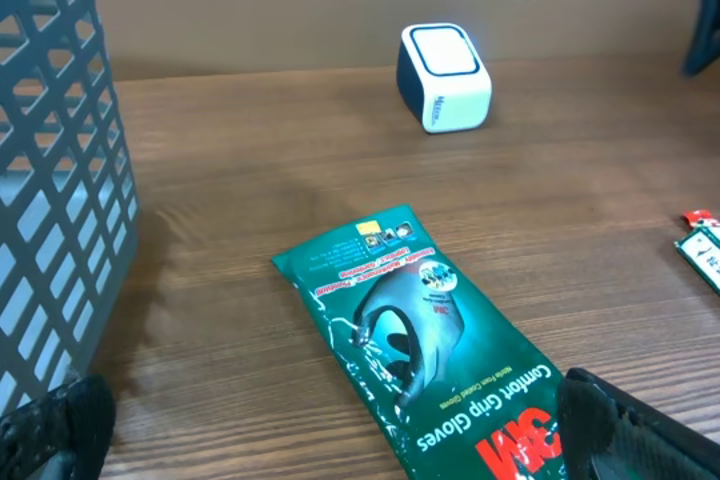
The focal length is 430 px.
Relative to where the gripper currently aims, the grey basket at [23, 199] lies 141 mm left and 4 mm up.
Counting only the direction the gripper points, the grey basket is ahead of the jaw tips by 111 mm.
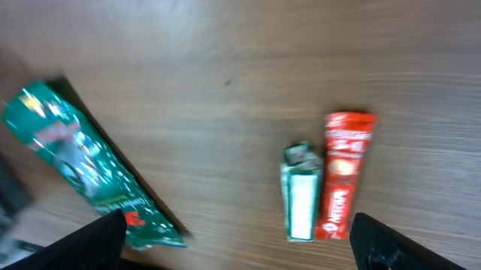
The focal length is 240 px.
Counting only the direction the gripper points, the packet at [349, 126] is ahead of the jaw tips by 102 mm.
